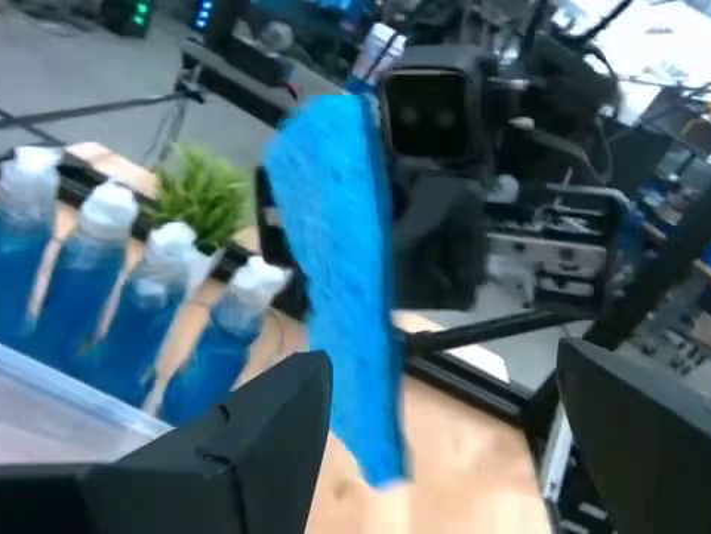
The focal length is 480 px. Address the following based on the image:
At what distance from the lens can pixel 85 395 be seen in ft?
0.725

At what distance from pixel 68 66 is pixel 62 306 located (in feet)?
11.927

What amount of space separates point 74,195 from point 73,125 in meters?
2.480

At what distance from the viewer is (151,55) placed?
4382 millimetres

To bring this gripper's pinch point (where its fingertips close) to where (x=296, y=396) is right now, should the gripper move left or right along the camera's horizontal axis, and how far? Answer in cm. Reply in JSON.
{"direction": "left", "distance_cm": 2.9}

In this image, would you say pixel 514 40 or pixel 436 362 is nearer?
pixel 514 40

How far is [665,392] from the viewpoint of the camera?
71mm

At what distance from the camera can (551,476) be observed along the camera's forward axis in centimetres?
57.2

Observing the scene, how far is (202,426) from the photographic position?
0.070 meters

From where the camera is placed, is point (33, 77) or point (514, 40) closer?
point (514, 40)

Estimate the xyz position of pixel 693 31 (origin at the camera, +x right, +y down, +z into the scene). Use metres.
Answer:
(2.595, -1.803, 3.451)

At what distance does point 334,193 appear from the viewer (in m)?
0.133

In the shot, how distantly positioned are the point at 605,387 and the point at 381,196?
7.2 cm

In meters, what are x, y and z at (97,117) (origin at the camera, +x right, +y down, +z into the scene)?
(-1.483, -0.859, 2.898)

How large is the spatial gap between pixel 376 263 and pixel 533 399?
603mm

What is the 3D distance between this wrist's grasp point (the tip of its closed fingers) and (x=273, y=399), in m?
0.045

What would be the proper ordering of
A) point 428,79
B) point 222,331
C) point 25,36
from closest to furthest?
1. point 428,79
2. point 222,331
3. point 25,36

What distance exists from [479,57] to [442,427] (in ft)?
1.526

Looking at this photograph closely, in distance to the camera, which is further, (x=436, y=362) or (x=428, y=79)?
(x=436, y=362)

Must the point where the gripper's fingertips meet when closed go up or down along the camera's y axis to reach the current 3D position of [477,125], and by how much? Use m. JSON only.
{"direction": "up", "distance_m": 0.086}

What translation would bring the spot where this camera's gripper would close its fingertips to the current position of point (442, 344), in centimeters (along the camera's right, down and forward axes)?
(9.6, 8.2, 51.7)

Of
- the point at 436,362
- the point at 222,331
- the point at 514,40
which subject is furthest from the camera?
the point at 436,362

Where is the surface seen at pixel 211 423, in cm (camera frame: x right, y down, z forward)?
(-2.0, 2.2, 7.0)

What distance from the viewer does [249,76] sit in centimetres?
98.7

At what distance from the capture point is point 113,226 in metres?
0.332

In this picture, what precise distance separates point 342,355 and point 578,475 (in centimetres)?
68.5

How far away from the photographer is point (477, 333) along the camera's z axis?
0.611 m
